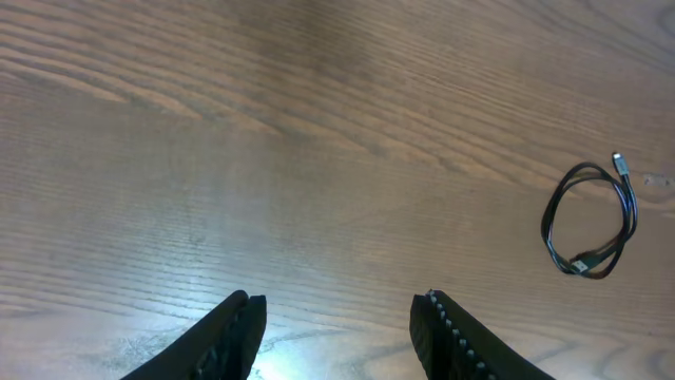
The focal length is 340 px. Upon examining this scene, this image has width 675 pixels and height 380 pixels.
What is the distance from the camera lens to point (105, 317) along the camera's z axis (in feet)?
0.96

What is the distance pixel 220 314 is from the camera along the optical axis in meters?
0.08

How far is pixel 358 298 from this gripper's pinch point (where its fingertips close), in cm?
26.7

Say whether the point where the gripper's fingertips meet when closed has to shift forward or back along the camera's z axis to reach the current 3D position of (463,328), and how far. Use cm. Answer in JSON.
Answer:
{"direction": "back", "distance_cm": 2.3}

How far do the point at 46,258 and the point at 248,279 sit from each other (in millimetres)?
164

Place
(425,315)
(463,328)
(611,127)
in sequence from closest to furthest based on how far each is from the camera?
(463,328) < (425,315) < (611,127)

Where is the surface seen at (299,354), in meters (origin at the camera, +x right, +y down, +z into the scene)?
(-0.041, 0.161, 0.336)

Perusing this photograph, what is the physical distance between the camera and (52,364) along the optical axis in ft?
0.93

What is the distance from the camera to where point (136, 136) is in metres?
0.29

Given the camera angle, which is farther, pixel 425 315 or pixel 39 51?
pixel 39 51

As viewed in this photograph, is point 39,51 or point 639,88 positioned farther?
point 639,88

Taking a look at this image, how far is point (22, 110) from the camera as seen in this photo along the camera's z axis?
27.4 centimetres

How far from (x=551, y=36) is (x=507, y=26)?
0.06 metres

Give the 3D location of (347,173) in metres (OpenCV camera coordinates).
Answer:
(0.007, -0.017, 0.345)

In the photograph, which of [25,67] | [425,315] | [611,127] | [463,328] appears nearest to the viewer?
[463,328]

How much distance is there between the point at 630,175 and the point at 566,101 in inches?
5.48

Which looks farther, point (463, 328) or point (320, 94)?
point (320, 94)

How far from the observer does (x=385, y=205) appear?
35.6 cm

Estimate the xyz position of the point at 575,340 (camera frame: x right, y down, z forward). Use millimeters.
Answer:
(295, 188, 427)

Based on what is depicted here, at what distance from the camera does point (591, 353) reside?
1.423ft

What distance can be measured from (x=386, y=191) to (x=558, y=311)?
0.27 m

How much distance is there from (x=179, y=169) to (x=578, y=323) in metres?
0.50

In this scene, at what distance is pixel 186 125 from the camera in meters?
0.31

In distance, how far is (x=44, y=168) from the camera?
0.28 meters

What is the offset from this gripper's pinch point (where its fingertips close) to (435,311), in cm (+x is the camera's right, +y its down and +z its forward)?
(2.5, -0.3, -0.9)

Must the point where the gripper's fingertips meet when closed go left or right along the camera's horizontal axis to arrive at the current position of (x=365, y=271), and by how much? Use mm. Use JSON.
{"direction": "right", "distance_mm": 26}
